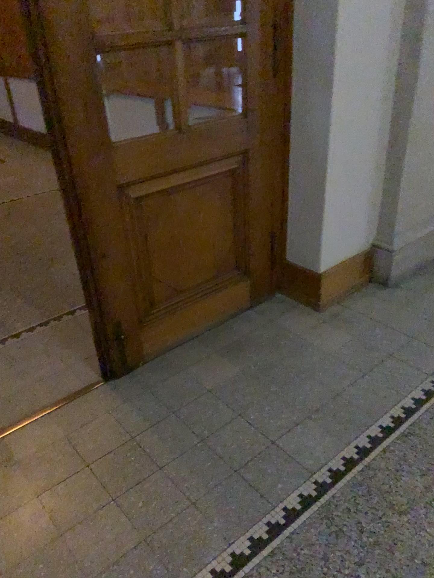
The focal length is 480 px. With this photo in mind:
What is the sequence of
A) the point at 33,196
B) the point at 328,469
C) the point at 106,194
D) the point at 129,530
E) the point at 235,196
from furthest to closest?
the point at 33,196 > the point at 235,196 > the point at 106,194 > the point at 328,469 > the point at 129,530

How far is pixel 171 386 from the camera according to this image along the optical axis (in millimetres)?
2215

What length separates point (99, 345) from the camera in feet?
7.20

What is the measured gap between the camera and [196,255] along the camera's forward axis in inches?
92.9

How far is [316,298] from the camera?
2.67m

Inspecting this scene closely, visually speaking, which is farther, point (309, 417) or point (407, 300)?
point (407, 300)

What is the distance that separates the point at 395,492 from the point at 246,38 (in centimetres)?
192

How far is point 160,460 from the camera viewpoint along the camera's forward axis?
1.84 m

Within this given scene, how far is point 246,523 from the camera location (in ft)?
5.23

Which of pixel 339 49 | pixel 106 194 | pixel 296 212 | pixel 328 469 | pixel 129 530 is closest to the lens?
pixel 129 530

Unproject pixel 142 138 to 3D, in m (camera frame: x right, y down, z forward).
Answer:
(-0.30, -0.60, 1.96)

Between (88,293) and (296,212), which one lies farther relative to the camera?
(296,212)

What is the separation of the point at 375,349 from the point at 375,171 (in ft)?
3.19

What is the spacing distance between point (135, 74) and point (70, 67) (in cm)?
255

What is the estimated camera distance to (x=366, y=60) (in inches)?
90.0

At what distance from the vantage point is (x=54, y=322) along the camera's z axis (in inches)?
107

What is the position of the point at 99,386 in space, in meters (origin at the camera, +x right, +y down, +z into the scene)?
(-0.55, 0.48, 2.24)

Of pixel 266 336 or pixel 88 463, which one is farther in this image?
pixel 266 336

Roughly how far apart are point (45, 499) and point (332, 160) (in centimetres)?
194

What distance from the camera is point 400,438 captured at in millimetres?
1863

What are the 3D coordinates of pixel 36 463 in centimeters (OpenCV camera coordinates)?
(-70, 70, 186)

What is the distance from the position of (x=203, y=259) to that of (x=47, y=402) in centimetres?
99

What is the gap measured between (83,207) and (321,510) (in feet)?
4.56
